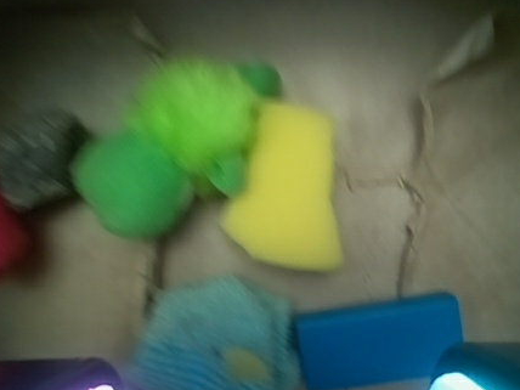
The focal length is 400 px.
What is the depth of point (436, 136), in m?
0.151
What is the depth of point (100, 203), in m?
0.116
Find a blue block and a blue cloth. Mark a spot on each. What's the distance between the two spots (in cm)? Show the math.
Blue block: at (379, 342), depth ~ 14.9 cm
Blue cloth: at (220, 371), depth ~ 12.1 cm
Offset across the image ~ 5.6 cm
Depth offset = 14.9 - 12.1 = 2.8 cm
Total distance = sqrt(offset across the image**2 + depth offset**2) = sqrt(5.6**2 + 2.8**2) = 6.3 cm
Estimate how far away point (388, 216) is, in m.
0.160
